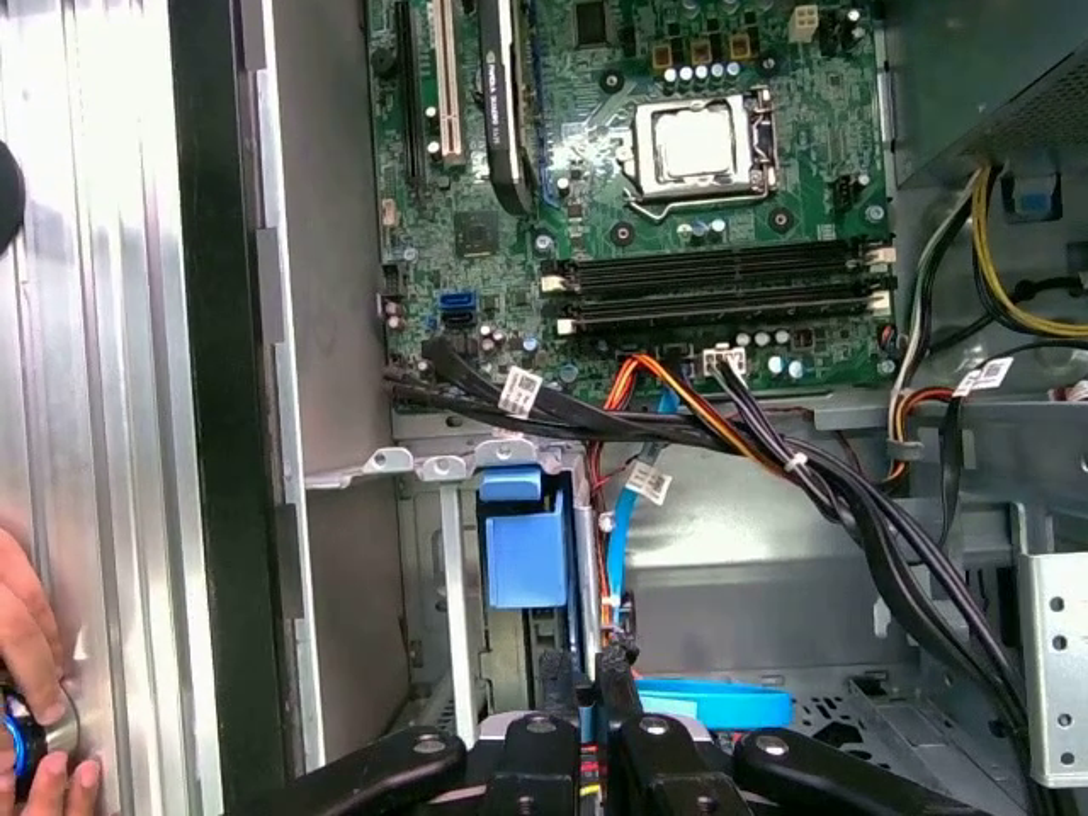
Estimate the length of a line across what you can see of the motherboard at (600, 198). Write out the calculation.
True span ≈ 24.3 cm
Edge pixels: (380, 202), (887, 194)
Span in pixels = sqrt((887 - 380)^2 + (202 - 194)^2) = 507 px
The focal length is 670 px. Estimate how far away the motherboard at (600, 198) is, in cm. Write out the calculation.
Depth = focal length * true span / span in pixels = 670 * 24.3 / 507 = 32.1 cm
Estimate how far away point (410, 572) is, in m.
0.346
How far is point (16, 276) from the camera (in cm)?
37.2
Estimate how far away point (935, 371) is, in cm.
32.0
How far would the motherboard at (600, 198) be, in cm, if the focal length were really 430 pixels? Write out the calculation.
Depth = focal length * true span / span in pixels = 430 * 24.3 / 507 = 20.6 cm
